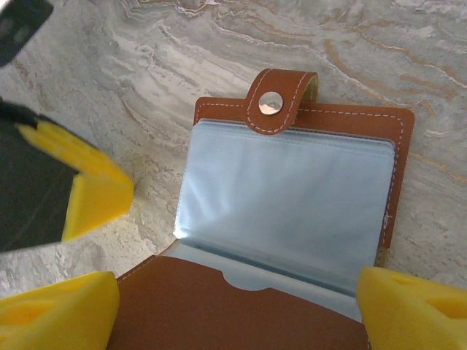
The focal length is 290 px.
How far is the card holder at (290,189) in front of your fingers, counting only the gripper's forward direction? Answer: 42 mm
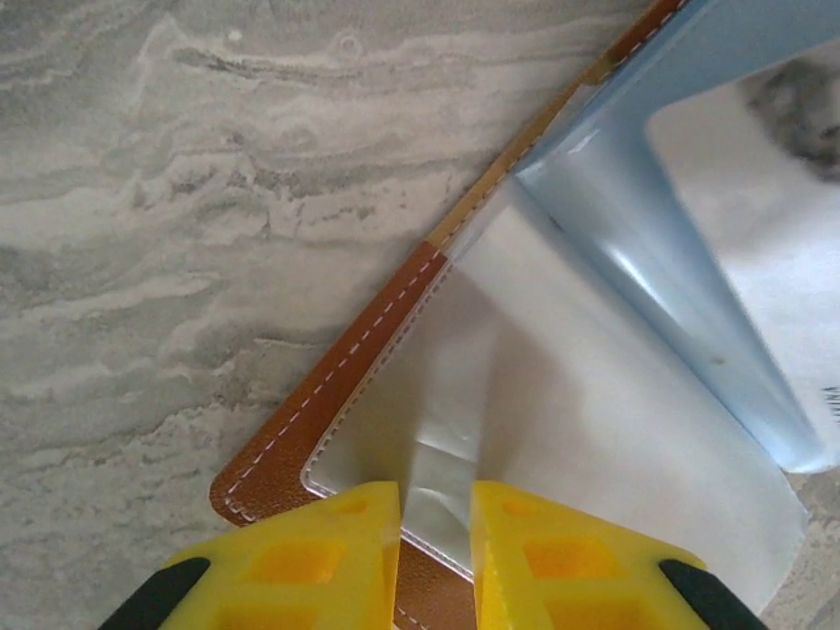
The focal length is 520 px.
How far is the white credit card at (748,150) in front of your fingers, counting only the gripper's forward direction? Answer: 6 mm
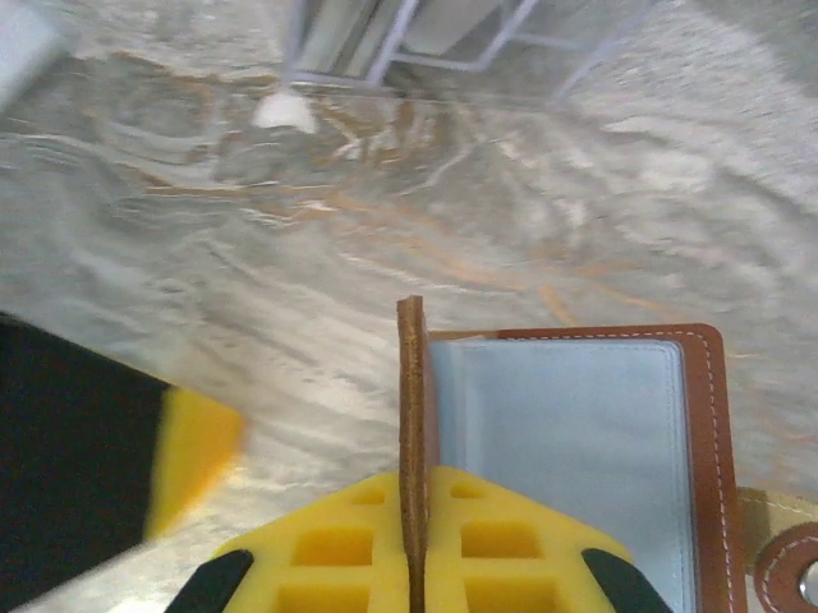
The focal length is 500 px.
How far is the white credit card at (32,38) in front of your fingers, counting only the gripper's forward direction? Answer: 135 mm
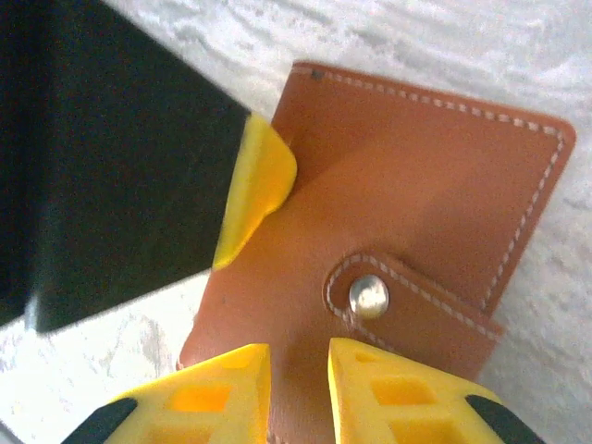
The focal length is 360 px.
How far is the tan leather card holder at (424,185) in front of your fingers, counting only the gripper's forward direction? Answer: 16 mm
